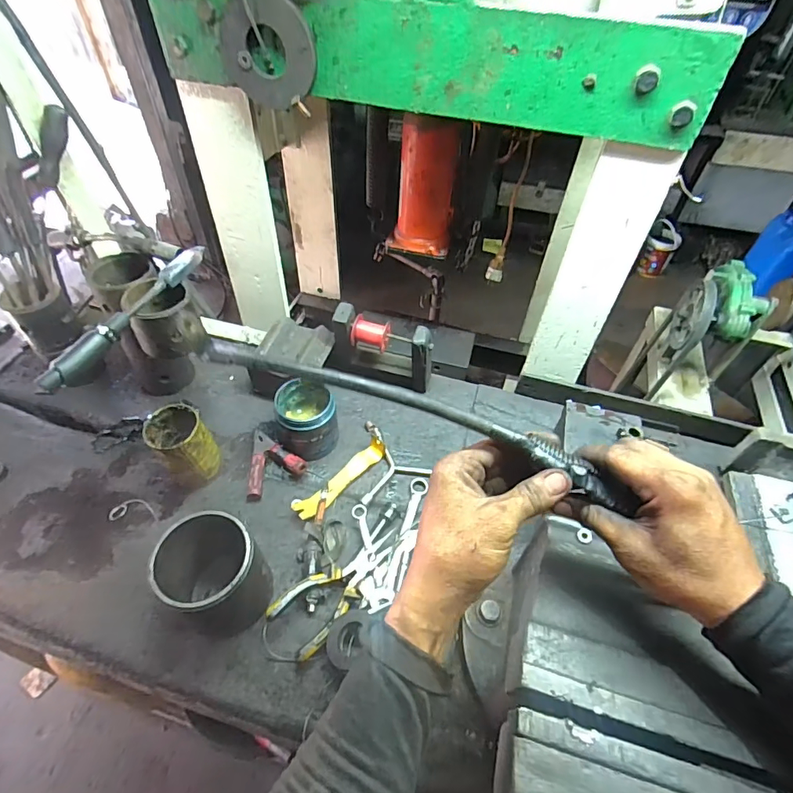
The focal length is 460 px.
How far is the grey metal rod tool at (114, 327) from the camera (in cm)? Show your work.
Edges: (42, 392), (200, 246)
Real span parallel to the image plane ≈ 27.9 cm
Span in pixels = √((200 - 42)² + (392 - 246)²) = 215 px
Depth = focal length × real span / span in pixels = 460 × 27.9 / 215 = 59.7 cm
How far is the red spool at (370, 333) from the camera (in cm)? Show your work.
Edges: (350, 328), (389, 338)
Real span parallel to the image plane ≈ 6.6 cm
Span in pixels = √((389 - 350)² + (338 - 328)²) = 40 px
Depth = focal length × real span / span in pixels = 460 × 6.6 / 40 = 75.9 cm
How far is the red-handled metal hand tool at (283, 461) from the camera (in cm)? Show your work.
Edges: (258, 429), (258, 500)
Real span parallel to the image plane ≈ 11.1 cm
Span in pixels = 500 - 429 = 71 px
Depth = focal length × real span / span in pixels = 460 × 11.1 / 71 = 71.9 cm
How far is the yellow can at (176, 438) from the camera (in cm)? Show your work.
Edges: (161, 407), (204, 482)
Real span parallel to the image plane ≈ 12.8 cm
Span in pixels = √((204 - 161)² + (482 - 407)²) = 86 px
Depth = focal length × real span / span in pixels = 460 × 12.8 / 86 = 68.5 cm
